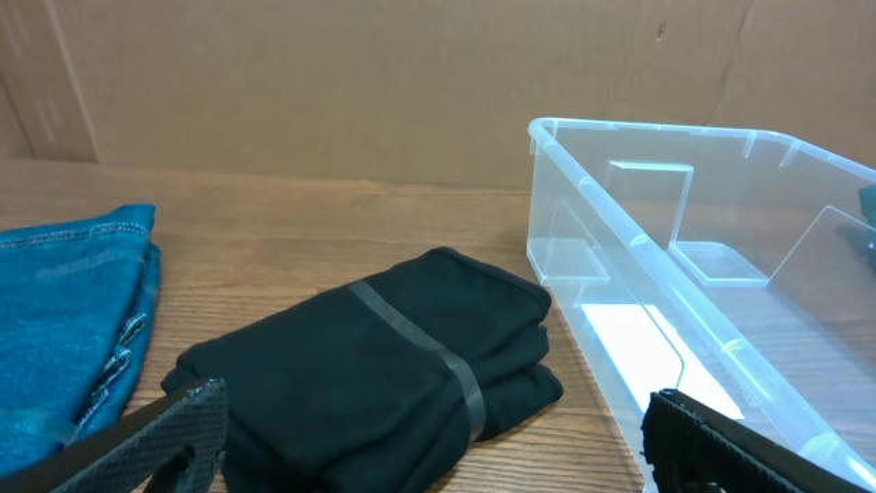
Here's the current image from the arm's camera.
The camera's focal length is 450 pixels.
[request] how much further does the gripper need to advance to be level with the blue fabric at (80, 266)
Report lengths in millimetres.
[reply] 215
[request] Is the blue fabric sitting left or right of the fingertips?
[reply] left
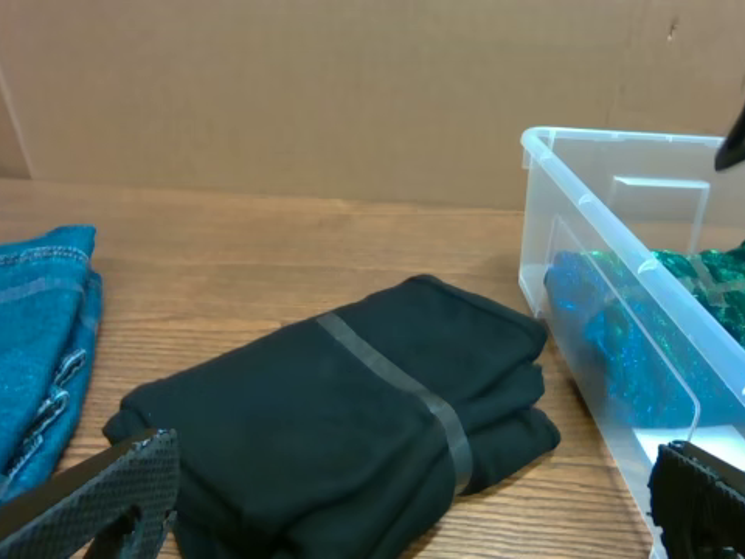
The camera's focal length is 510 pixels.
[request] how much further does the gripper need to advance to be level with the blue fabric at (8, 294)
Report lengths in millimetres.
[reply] 217
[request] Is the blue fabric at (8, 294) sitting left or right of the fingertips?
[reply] left
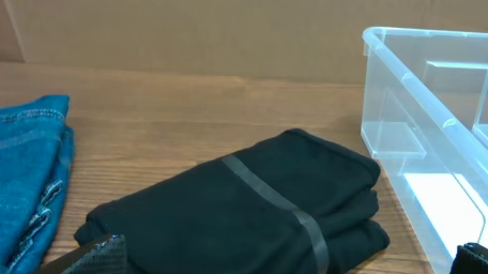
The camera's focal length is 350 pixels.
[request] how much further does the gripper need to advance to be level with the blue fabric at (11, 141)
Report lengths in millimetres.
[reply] 217
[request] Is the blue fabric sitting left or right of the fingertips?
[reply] left
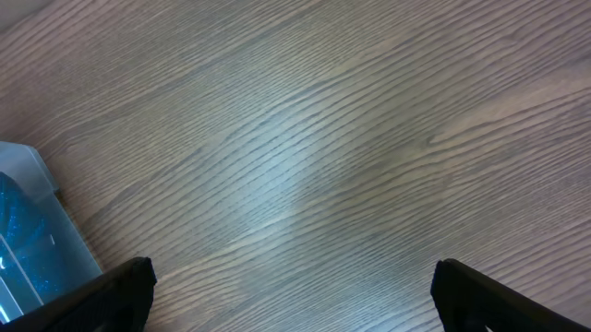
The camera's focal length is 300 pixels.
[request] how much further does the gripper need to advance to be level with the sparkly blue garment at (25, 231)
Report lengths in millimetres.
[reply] 185
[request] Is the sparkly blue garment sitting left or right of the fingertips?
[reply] left
